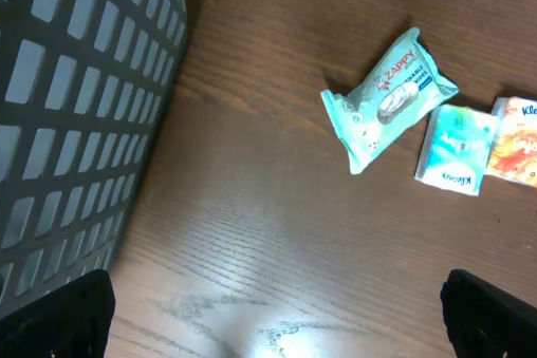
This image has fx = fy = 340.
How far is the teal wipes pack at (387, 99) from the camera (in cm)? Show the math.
Actual size: about 10.4 cm
Endpoints: (337, 135), (436, 64)
Apparent size = sqrt((436 - 337)^2 + (135 - 64)^2) = 122 px
Depth = focal length * actual size / apparent size = 340 * 10.4 / 122 = 29.0 cm
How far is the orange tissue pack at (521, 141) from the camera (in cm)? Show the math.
Actual size: about 7.1 cm
Endpoints: (512, 180), (532, 100)
Apparent size = sqrt((532 - 512)^2 + (180 - 100)^2) = 82 px
Depth = focal length * actual size / apparent size = 340 * 7.1 / 82 = 29.4 cm
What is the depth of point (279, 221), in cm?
34.7
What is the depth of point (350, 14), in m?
0.334
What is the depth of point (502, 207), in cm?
33.0
